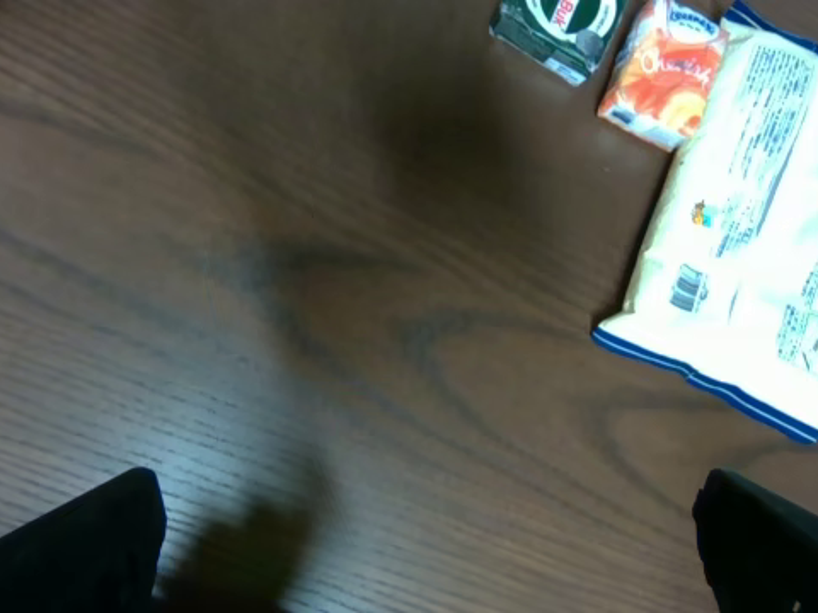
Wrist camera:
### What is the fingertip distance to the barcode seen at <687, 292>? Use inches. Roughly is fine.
10

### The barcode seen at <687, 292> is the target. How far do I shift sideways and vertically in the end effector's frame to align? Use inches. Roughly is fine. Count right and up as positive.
+6, -2

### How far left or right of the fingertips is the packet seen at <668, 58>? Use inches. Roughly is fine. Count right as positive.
+5

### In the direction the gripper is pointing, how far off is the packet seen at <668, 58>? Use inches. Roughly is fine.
10

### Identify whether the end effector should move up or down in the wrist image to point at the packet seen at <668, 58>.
up

